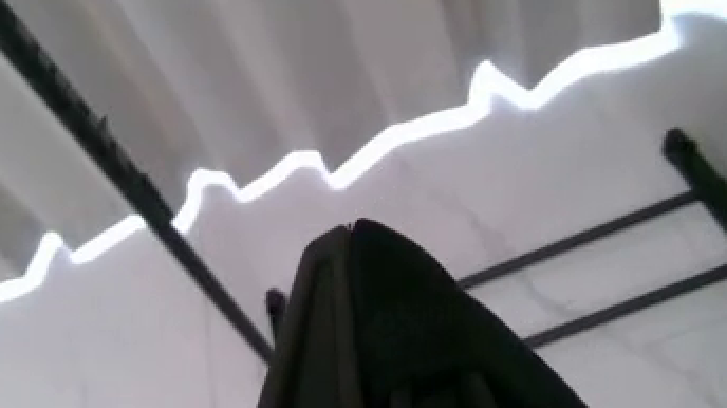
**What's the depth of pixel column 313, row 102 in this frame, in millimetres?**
Roughly 1251 mm

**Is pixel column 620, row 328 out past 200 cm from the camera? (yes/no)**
No

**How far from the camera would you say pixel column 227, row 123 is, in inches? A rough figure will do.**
Roughly 49 in

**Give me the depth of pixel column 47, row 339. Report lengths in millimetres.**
Roughly 1303 mm

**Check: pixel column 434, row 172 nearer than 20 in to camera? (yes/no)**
No

